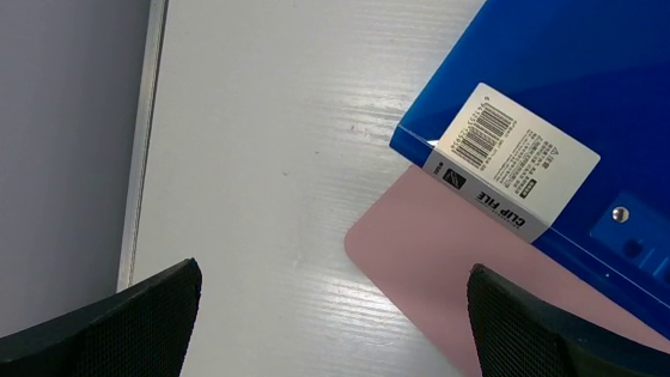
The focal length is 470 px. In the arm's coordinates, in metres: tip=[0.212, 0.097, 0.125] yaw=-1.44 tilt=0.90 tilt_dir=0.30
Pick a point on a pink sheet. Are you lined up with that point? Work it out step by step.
Pink sheet: at (418, 242)
Where the gripper would land if lowered vertically: (383, 246)
Error right in the picture ≈ 0.019 m
Error up in the picture ≈ 0.004 m
Picture right, in the arm's axes = (cos(yaw), sin(yaw)) = (cos(-1.44), sin(-1.44)) = (0.130, -0.991)
Picture up, in the arm's axes = (-sin(yaw), cos(yaw)) = (0.991, 0.130)
Move = error right × picture right + error up × picture up = 0.019 × (0.130, -0.991) + 0.004 × (0.991, 0.130) = (0.006, -0.018) m
Target = tip + move = (0.212, 0.097) + (0.006, -0.018) = (0.218, 0.079) m
Length of the move = √(0.006² + (-0.018)²) = 0.019 m
Lined up (within 0.02 m)? 0.019 < 0.02, so yes
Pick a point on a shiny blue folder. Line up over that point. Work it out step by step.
Shiny blue folder: at (604, 31)
Where the gripper would land if lowered vertically: (383, 246)
Error right in the picture ≈ 0.111 m
Error up in the picture ≈ 0.111 m
Picture right, in the arm's axes = (cos(yaw), sin(yaw)) = (cos(-1.44), sin(-1.44)) = (0.130, -0.991)
Picture up, in the arm's axes = (-sin(yaw), cos(yaw)) = (0.991, 0.130)
Move = error right × picture right + error up × picture up = 0.111 × (0.130, -0.991) + 0.111 × (0.991, 0.130) = (0.124, -0.096) m
Target = tip + move = (0.212, 0.097) + (0.124, -0.096) = (0.336, 0.001) m
Length of the move = √(0.124² + (-0.096)²) = 0.157 m
Lined up before moving (within 0.02 m)? 0.157 ≥ 0.02, so no
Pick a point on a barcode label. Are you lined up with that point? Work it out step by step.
Barcode label: at (485, 133)
Where the gripper would land if lowered vertically: (383, 246)
Error right in the picture ≈ 0.053 m
Error up in the picture ≈ 0.061 m
Picture right, in the arm's axes = (cos(yaw), sin(yaw)) = (cos(-1.44), sin(-1.44)) = (0.130, -0.991)
Picture up, in the arm's axes = (-sin(yaw), cos(yaw)) = (0.991, 0.130)
Move = error right × picture right + error up × picture up = 0.053 × (0.130, -0.991) + 0.061 × (0.991, 0.130) = (0.067, -0.045) m
Target = tip + move = (0.212, 0.097) + (0.067, -0.045) = (0.279, 0.052) m
Length of the move = √(0.067² + (-0.045)²) = 0.081 m
Lined up (within 0.02 m)? 0.081 ≥ 0.02, so no
